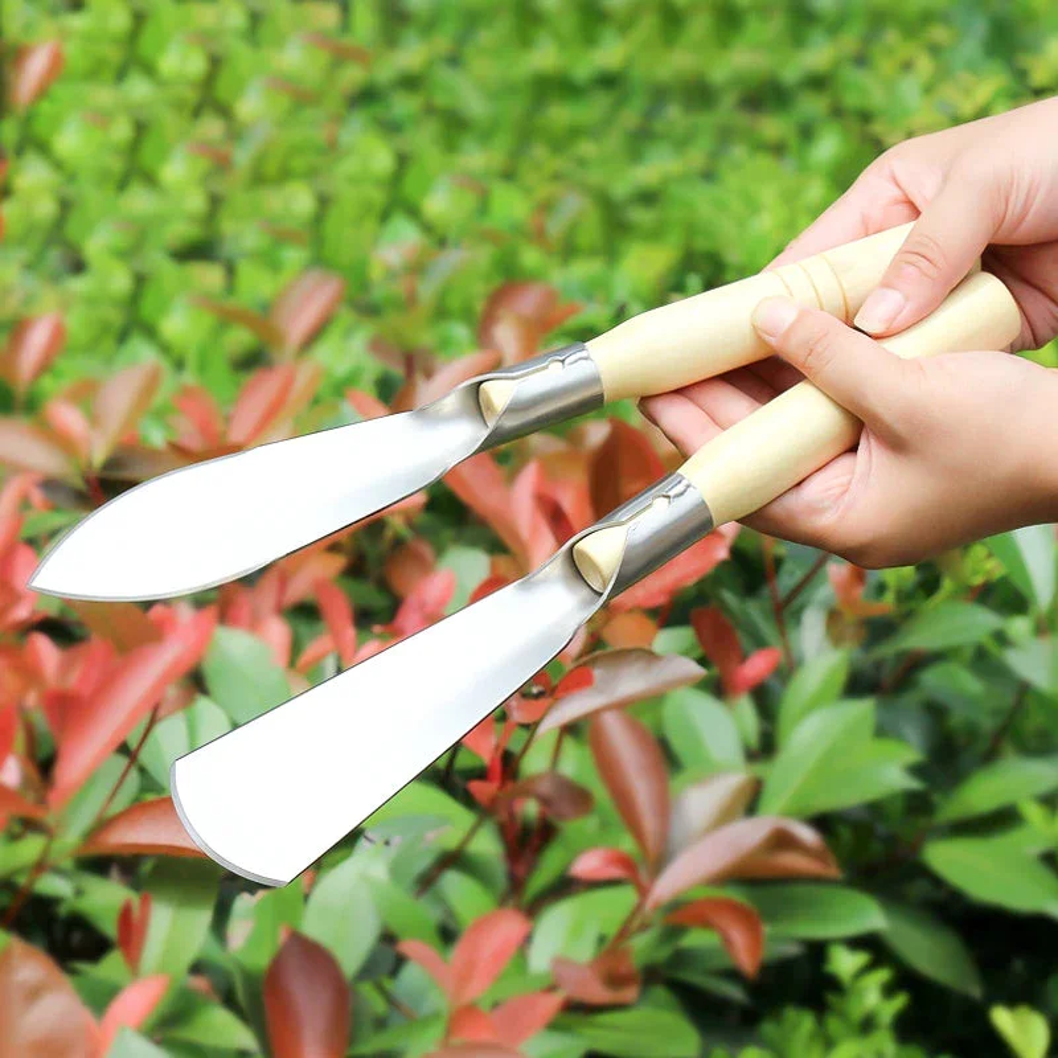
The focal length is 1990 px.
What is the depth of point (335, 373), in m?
0.904
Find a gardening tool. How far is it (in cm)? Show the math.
Pixel: (421, 443)
Opposite edges: (37, 589), (903, 238)
Size in pixels = √((903 - 37)² + (589 - 238)²) = 934 px
Physical size ≈ 30.2 cm
Distance from the camera = focal length × physical size / size in pixels = 1990 × 30.2 / 934 = 64.3 cm
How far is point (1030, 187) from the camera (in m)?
0.751
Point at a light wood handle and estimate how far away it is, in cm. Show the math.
Pixel: (812, 422)
Opposite edges: (582, 573), (1007, 295)
Size in pixels = √((1007 - 582)² + (573 - 295)²) = 508 px
Physical size ≈ 17.3 cm
Distance from the camera = focal length × physical size / size in pixels = 1990 × 17.3 / 508 = 67.8 cm
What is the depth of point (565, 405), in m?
0.665
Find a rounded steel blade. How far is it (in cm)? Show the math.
Pixel: (257, 504)
Opposite edges: (31, 583), (483, 421)
Size in pixels = √((483 - 31)² + (583 - 421)²) = 480 px
Physical size ≈ 14.9 cm
Distance from the camera = focal length × physical size / size in pixels = 1990 × 14.9 / 480 = 61.8 cm
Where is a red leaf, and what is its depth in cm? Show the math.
Pixel: (126, 702)
Opposite edges: (49, 800), (210, 607)
Size in pixels = √((210 - 49)² + (800 - 607)²) = 251 px
Physical size ≈ 8.3 cm
Distance from the camera = focal length × physical size / size in pixels = 1990 × 8.3 / 251 = 65.8 cm
